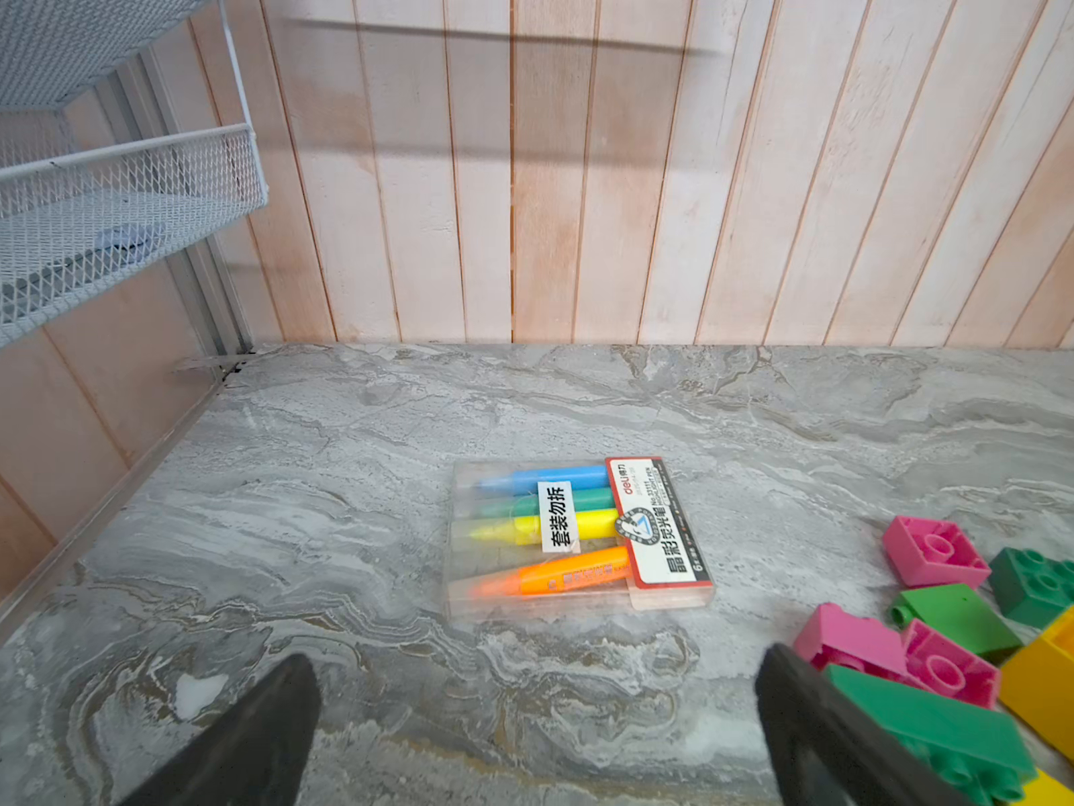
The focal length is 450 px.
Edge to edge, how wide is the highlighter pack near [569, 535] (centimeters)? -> About 8.7 cm.
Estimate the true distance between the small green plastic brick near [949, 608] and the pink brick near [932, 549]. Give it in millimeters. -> About 29 mm.
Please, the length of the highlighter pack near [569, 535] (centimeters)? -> About 13.4 cm.
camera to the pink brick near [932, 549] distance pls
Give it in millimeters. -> About 243 mm.
